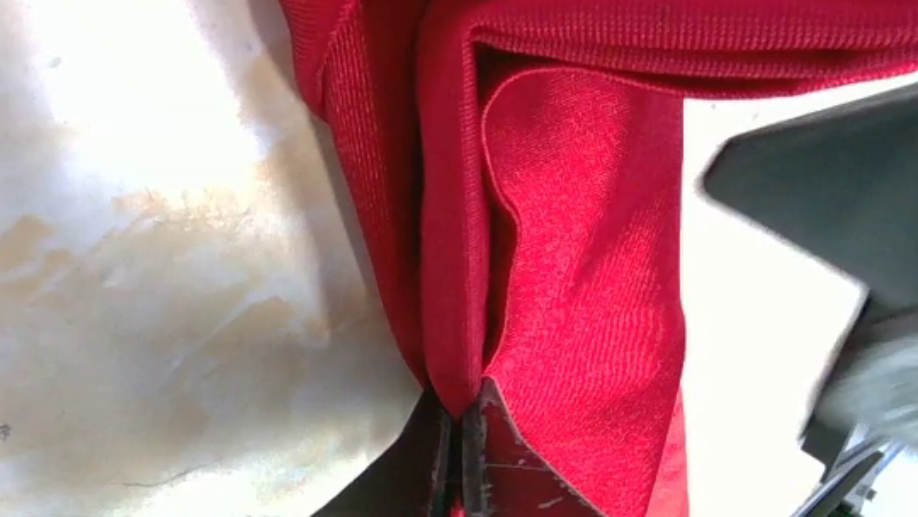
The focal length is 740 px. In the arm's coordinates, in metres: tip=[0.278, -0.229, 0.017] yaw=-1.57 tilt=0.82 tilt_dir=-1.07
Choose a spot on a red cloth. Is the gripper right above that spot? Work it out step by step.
Red cloth: at (515, 21)
Spot straight below the gripper: (440, 383)
Error right in the image ≈ -0.006 m, ignoring height (the point only appears right of the landing spot because of the viewpoint)
Error up in the image ≈ 0.074 m
Image right, in the arm's axes = (cos(yaw), sin(yaw)) = (cos(-1.57), sin(-1.57)) = (0.001, -1.000)
Image up, in the arm's axes = (-sin(yaw), cos(yaw)) = (1.000, 0.001)
Move = error right × image right + error up × image up = -0.006 × (0.001, -1.000) + 0.074 × (1.000, 0.001) = (0.074, 0.006) m
Goal = tip + move = (0.278, -0.229) + (0.074, 0.006) = (0.352, -0.223) m
Distance to move = √(0.074² + 0.006²) = 0.074 m
Lined up (within 0.02 m)? 0.074 ≥ 0.02, so no
